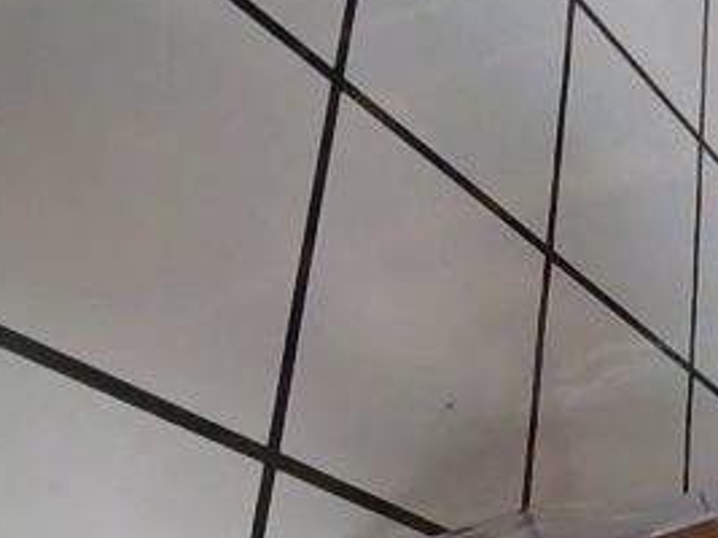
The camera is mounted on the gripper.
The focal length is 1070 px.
* **distance from camera to pixel x=687, y=49 (inches):** 17.9
* **farther from camera (pixel x=275, y=340 vs pixel x=611, y=135):** pixel x=611, y=135
* **pixel x=716, y=197 depth (from camera) (inches):** 17.8
* **depth reading for pixel x=353, y=130 (inches):** 10.9
